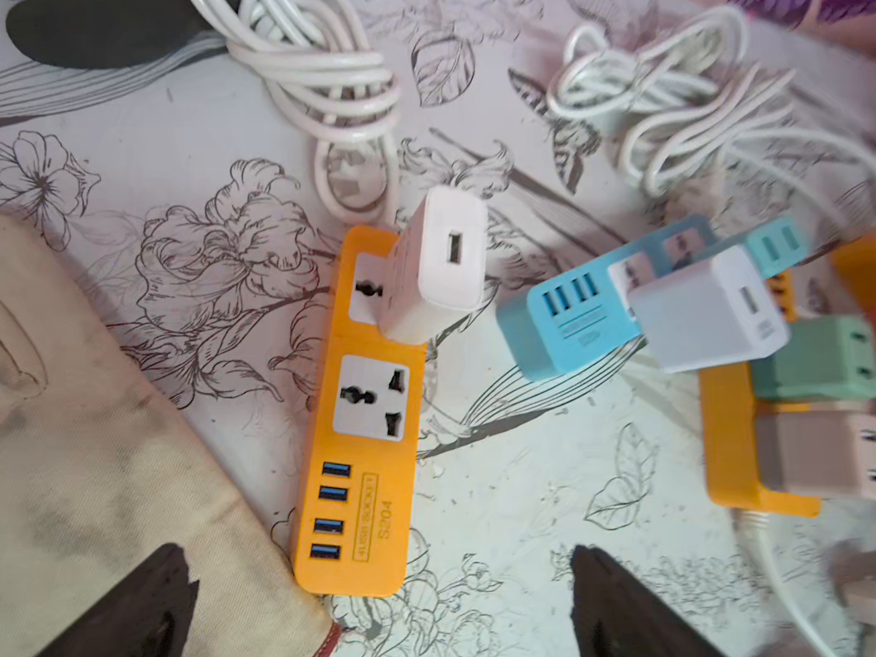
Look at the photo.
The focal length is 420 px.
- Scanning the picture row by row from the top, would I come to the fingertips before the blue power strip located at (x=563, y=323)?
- No.
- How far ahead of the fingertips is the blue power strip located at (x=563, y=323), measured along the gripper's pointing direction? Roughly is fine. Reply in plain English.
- Moving straight along its axis, the tool tip reaches the level of the blue power strip located at (x=563, y=323) after 15 centimetres.
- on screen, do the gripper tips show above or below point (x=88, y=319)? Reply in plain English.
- In the image, the gripper tips are below point (x=88, y=319).
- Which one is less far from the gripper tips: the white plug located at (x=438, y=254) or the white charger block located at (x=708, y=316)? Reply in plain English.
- The fingertips lie closer to one of the white plug located at (x=438, y=254) and the white charger block located at (x=708, y=316): the white plug.
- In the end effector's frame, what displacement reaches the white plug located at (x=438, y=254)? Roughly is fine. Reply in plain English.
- Using the gripper's own axes, the move from the fingertips to the white plug located at (x=438, y=254) is 2 centimetres right, 4 centimetres up and 9 centimetres forward.
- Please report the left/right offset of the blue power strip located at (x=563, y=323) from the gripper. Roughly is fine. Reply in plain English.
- Relative to the jaws, the side-to-side position of the blue power strip located at (x=563, y=323) is 10 centimetres right.
